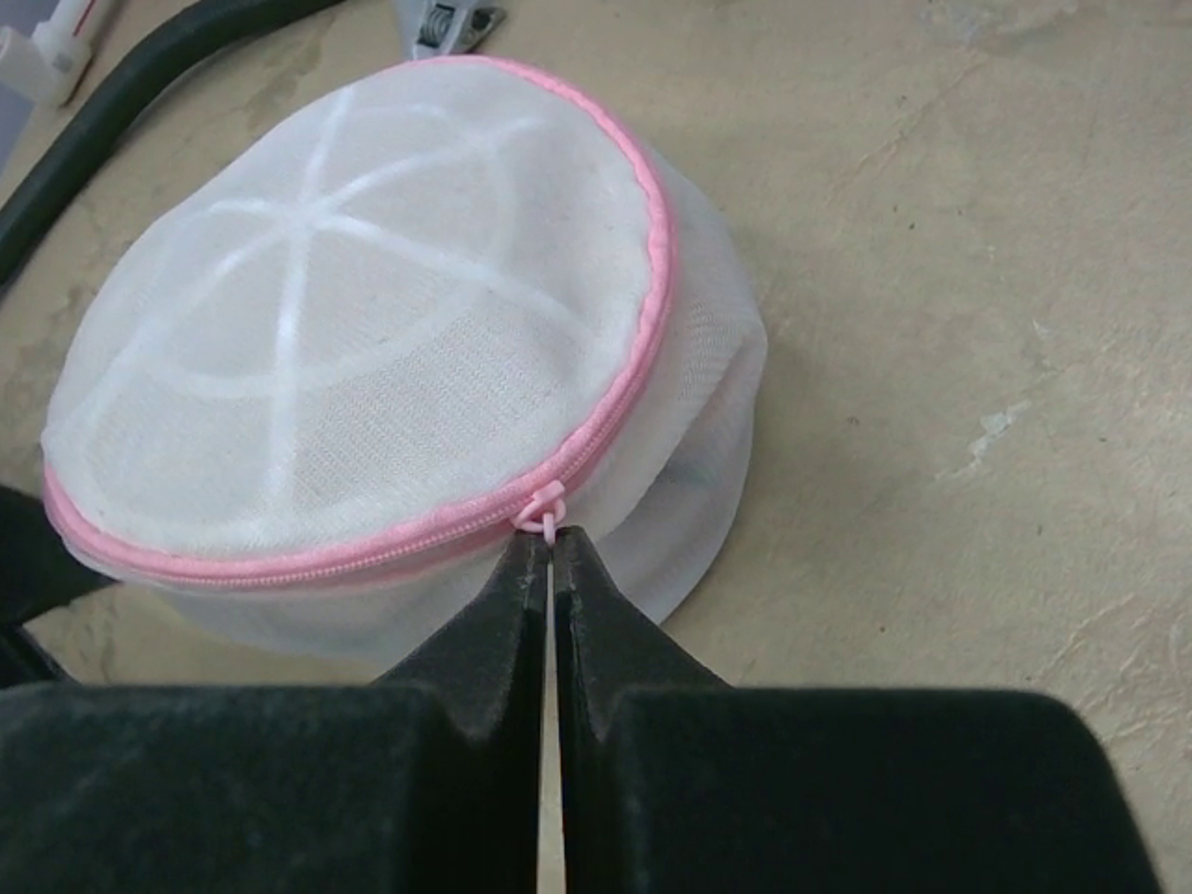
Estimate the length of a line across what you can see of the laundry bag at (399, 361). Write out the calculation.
Real size: about 15.6 cm
Opposite edges: (49, 415), (754, 308)
Size in the image = sqrt((754 - 49)^2 + (415 - 308)^2) = 713 px
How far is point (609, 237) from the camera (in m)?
0.16
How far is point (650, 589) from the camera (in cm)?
21.1
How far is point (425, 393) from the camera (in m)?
0.15
